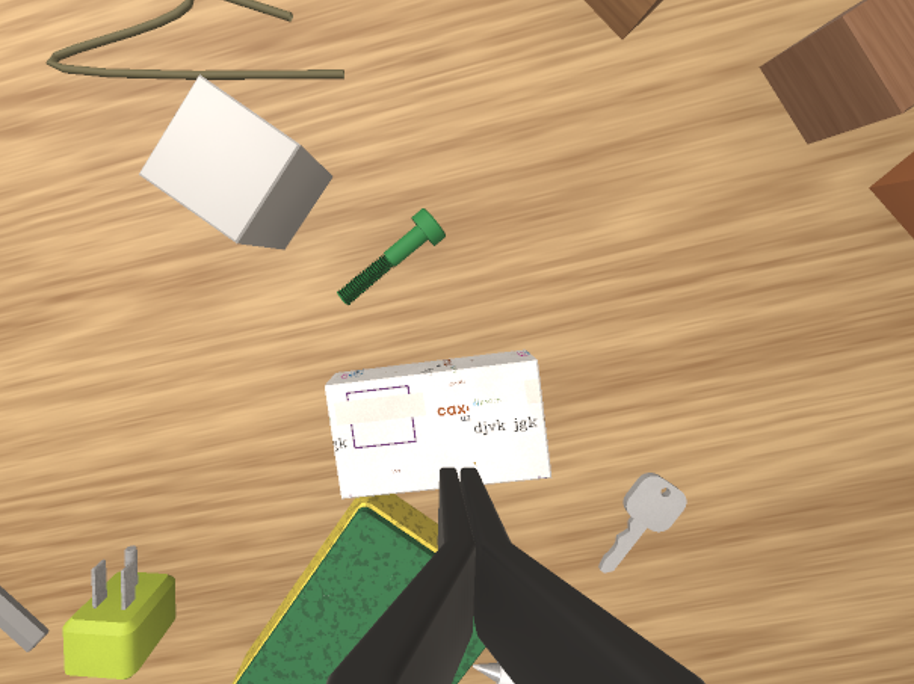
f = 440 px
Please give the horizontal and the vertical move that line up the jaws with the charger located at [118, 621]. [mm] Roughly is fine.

129 to the left and 78 down

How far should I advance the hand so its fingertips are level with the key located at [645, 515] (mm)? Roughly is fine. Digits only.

61

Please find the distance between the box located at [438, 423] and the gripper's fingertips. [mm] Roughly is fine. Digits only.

49

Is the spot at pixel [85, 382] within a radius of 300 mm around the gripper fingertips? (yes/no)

Yes.

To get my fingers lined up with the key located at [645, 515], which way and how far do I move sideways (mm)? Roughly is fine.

89 to the right

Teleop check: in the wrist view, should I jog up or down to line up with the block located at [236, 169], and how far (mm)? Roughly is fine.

96 up

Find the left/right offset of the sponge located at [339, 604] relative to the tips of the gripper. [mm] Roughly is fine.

40 to the left

